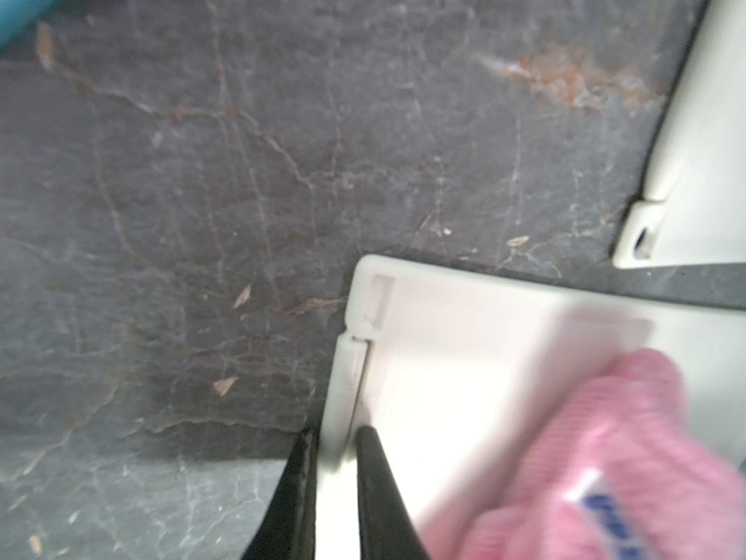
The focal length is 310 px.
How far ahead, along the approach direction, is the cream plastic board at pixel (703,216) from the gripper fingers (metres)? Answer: around 0.032 m
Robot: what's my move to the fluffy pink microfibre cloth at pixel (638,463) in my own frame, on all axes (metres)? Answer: right 0.093 m, down 0.003 m, back 0.002 m
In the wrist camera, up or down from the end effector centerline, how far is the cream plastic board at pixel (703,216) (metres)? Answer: up 0.059 m
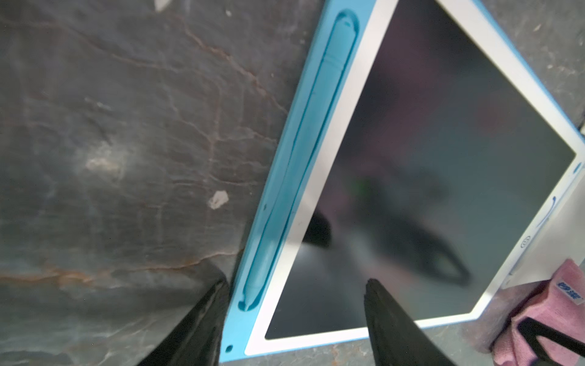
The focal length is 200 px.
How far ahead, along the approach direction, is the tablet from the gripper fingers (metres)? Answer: around 0.039 m
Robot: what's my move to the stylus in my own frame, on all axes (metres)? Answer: right 0.018 m, up 0.097 m, forward 0.025 m
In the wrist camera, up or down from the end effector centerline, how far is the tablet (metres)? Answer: up 0.042 m
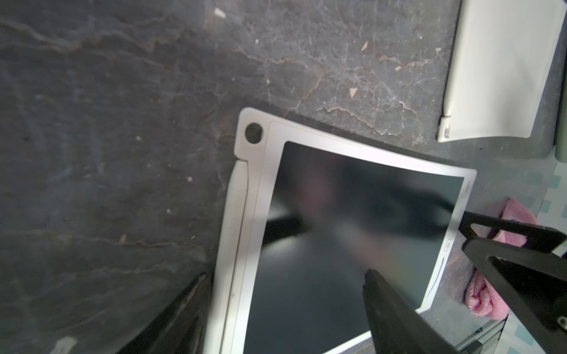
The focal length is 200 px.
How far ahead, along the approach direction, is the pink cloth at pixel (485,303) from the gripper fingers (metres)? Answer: around 0.110 m
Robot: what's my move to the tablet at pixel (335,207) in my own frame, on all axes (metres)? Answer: right 0.031 m, up 0.017 m, forward 0.035 m
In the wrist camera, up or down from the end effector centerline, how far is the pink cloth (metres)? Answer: down 0.194 m
